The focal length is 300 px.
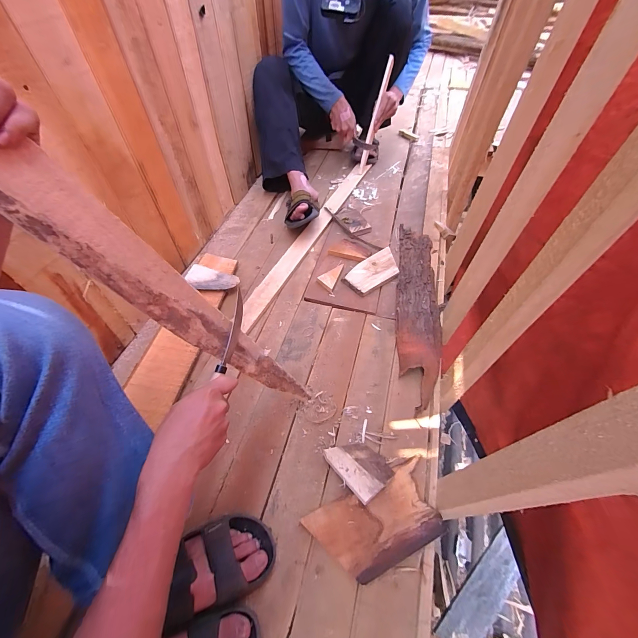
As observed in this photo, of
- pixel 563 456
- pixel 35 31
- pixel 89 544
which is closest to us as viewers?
pixel 563 456

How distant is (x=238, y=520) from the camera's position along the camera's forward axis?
498mm

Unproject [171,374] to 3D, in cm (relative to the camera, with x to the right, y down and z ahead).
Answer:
(-33.2, 12.3, 65.4)

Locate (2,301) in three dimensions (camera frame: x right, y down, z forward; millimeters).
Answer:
(-273, -16, 244)

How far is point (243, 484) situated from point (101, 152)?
67.8 cm

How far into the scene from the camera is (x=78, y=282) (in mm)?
550

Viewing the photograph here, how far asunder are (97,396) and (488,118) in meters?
1.03

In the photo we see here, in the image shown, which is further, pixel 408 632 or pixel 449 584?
pixel 449 584

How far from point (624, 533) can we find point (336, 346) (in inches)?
20.10

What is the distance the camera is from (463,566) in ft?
3.06

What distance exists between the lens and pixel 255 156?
111.5cm

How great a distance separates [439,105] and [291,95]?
3.567 feet

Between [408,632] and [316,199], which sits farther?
[316,199]

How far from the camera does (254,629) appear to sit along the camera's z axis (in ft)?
1.40

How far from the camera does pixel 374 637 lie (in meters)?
0.44

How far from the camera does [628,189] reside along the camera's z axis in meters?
0.26

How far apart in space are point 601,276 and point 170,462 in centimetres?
88.8

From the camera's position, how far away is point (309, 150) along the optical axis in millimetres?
1321

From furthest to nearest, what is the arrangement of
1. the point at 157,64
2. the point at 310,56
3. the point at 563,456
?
the point at 310,56 > the point at 157,64 > the point at 563,456

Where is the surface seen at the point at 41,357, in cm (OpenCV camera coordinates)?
(-24.7, 3.4, 25.4)

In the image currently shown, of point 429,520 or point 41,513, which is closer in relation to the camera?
point 41,513

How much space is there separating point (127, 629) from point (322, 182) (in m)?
1.22

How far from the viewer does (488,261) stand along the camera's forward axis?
1.934ft
